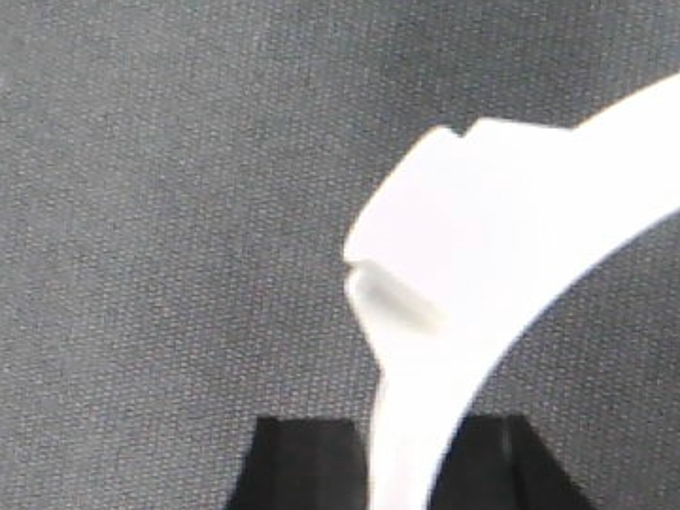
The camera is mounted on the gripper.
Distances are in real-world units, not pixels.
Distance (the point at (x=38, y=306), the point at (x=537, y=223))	8 in
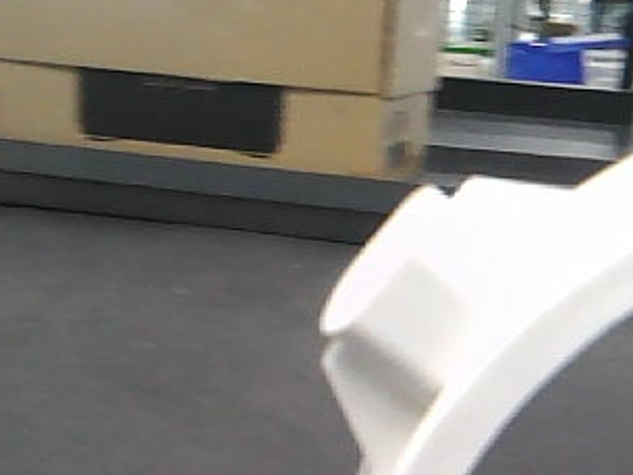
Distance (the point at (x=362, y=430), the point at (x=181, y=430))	27 in
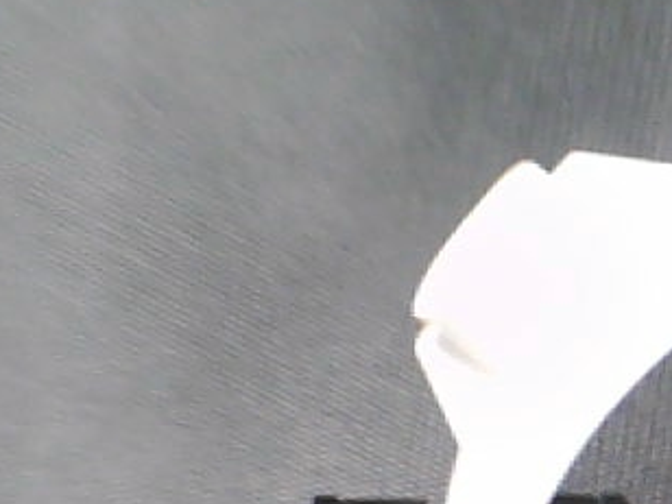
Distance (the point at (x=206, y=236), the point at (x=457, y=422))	6 in
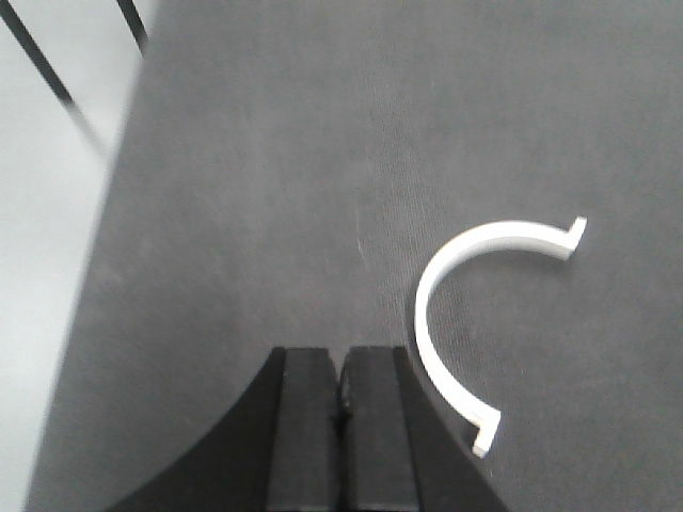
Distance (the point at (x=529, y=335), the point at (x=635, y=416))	3 in
